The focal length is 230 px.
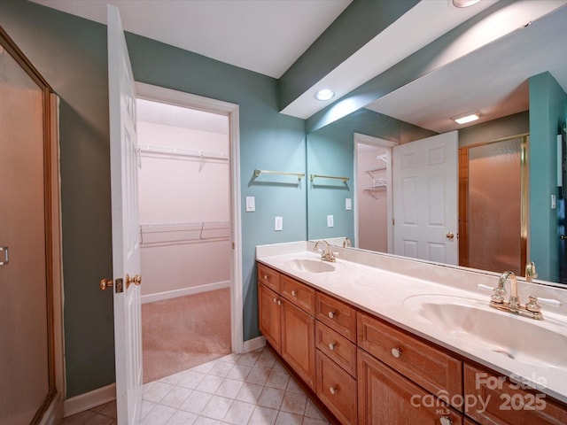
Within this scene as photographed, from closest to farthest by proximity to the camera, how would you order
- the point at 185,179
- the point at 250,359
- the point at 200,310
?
1. the point at 250,359
2. the point at 200,310
3. the point at 185,179

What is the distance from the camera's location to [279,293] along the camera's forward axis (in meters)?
1.68

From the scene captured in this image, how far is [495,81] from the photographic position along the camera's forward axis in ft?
3.39

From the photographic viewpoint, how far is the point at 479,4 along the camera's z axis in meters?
0.99

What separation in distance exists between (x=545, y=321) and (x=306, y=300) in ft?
3.24

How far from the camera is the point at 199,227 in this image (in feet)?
11.5

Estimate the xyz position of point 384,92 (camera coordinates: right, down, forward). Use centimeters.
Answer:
(66, -78, 149)

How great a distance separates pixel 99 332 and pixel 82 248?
0.57 m

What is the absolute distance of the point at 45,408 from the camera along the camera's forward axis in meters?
1.23

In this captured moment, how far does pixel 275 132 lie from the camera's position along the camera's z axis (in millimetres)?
2121

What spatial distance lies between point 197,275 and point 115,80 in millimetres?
2974

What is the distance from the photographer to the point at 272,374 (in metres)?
1.71

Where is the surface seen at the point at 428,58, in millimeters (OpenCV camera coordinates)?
(789, -837, 1238)

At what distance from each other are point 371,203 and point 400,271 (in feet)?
1.82

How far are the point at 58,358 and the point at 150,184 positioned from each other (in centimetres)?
223

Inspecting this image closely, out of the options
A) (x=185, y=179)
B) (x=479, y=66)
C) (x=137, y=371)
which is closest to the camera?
(x=479, y=66)

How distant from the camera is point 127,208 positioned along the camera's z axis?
3.58 ft

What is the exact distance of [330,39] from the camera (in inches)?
58.5

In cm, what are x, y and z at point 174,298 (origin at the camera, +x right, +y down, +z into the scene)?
(-153, 122, 321)

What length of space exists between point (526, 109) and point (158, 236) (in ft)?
12.0

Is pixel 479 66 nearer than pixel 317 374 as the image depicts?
Yes

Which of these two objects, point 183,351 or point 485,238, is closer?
point 485,238

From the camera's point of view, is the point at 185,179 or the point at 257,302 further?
the point at 185,179
